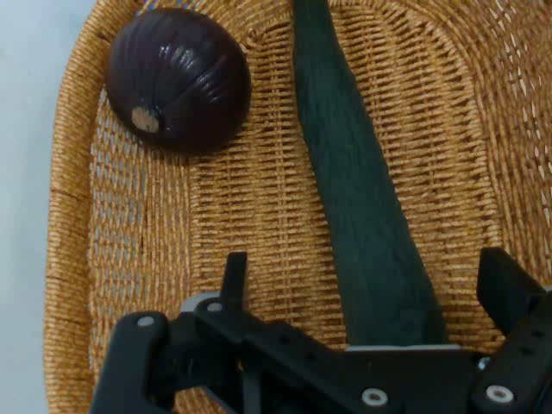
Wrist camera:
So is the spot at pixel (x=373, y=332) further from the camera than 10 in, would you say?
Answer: nope
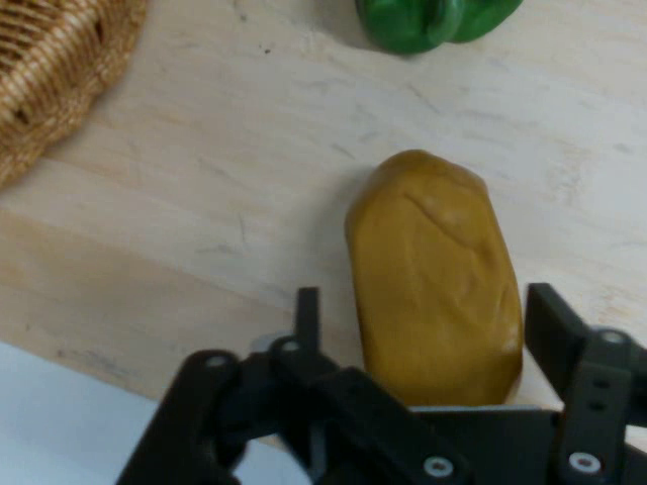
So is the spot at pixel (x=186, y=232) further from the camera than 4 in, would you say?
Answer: yep
